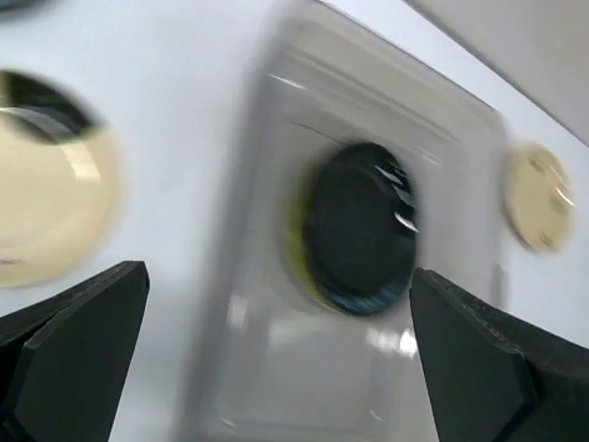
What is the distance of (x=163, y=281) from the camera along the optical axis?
0.402 meters

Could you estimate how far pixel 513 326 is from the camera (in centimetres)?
9.6

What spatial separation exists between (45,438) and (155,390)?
0.319 meters

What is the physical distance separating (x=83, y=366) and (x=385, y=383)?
0.460 metres

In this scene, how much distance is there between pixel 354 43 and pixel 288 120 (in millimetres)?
95

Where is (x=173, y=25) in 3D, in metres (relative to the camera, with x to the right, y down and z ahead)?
(-0.106, -0.171, 0.427)

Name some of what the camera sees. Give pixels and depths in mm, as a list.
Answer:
- lime-green plate [298, 224]: 442 mm

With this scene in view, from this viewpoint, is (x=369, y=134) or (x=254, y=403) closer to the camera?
(x=254, y=403)

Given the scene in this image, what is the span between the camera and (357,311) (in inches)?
17.98

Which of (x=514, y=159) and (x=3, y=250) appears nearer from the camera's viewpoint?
(x=3, y=250)

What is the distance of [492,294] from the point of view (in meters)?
0.500

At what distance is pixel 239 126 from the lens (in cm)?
45.3

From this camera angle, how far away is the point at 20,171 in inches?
13.80

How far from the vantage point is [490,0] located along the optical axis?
0.578 meters

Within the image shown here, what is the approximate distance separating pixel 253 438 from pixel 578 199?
635 mm

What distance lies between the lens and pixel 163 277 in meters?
0.403

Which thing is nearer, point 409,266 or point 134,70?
point 134,70

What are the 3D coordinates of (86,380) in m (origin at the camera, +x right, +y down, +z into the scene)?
(-0.047, 0.036, 0.110)
